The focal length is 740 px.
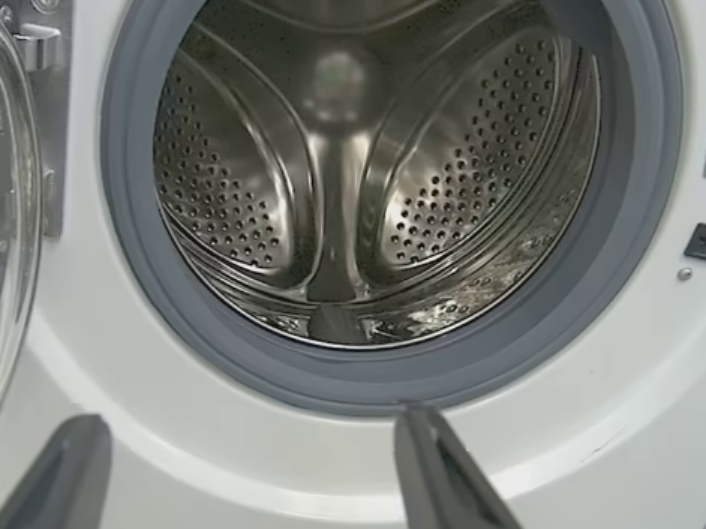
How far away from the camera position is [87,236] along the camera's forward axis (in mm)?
399

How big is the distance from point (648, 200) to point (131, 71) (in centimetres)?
29.0

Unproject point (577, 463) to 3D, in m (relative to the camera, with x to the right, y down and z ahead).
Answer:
(0.145, 0.130, 0.499)

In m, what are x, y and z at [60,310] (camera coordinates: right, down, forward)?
(-0.169, 0.027, 0.416)

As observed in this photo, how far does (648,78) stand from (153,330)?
11.86 inches

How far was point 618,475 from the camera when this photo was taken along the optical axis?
1.661 feet

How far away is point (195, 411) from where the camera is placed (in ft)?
1.52

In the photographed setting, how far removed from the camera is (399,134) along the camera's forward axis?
0.71 m

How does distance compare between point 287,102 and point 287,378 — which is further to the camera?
point 287,102

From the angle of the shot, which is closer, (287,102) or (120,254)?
(120,254)

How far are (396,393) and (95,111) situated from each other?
249mm

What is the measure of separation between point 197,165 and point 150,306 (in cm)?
25.3

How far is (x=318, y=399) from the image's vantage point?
0.47 metres

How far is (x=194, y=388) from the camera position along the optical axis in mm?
455

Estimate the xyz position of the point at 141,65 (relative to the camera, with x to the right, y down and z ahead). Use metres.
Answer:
(-0.104, -0.098, 0.362)

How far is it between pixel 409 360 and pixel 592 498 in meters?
0.16

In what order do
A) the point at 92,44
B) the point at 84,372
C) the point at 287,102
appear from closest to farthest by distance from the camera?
the point at 92,44
the point at 84,372
the point at 287,102

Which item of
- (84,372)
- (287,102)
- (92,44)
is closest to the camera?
(92,44)

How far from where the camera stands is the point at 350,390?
1.561 feet

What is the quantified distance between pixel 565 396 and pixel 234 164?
1.139ft

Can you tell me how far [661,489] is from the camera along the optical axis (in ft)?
1.69

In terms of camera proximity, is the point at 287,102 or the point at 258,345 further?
the point at 287,102

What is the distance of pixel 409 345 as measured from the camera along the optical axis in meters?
0.50
